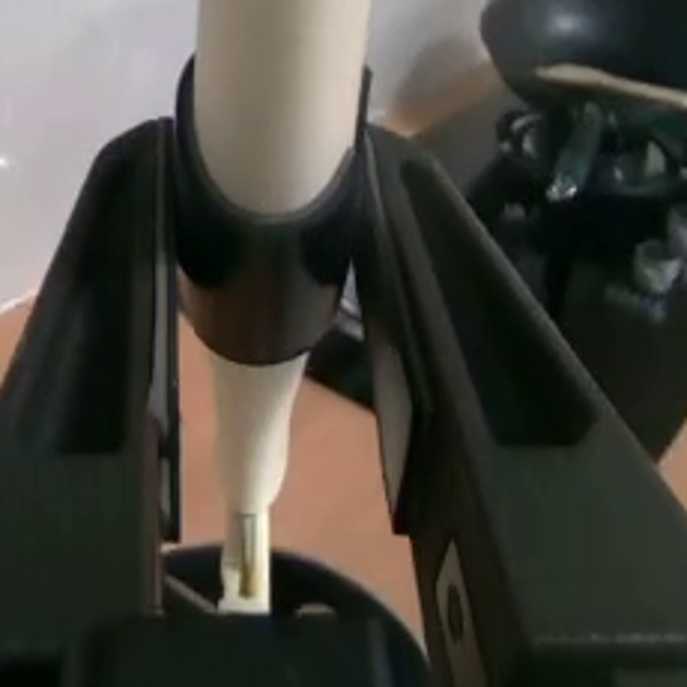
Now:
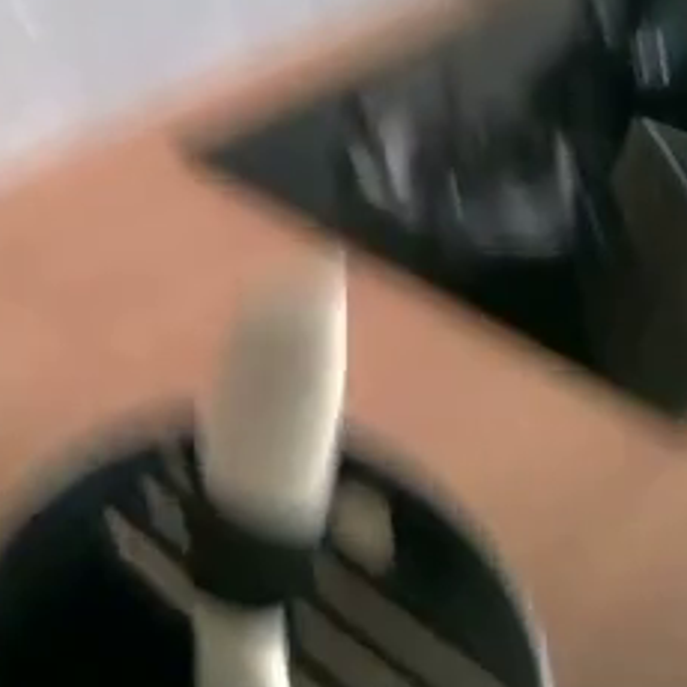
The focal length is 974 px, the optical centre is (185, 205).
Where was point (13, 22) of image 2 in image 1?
[2, 175]
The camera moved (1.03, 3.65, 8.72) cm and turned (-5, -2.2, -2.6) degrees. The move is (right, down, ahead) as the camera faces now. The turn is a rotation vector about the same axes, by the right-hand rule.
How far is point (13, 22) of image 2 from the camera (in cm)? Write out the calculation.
Same point in image 1: (2, 175)
Lens distortion: small
Corrected for the turn = (2, 175) rotated by (5, 2.2, 2.6) degrees = (43, 83)
Disparity in y = 83 - 22 = 61 px
Pixels from centre = 83 - 205 = -122 px
Depth = (focal length * move down - pixels from centre * move ahead) / disparity = (974 * 3.65 - (-122) * 8.72) / 61 = (3555.1 - (-1063.84)) / 61 = 4618.94 / 61 = 75.7 cm
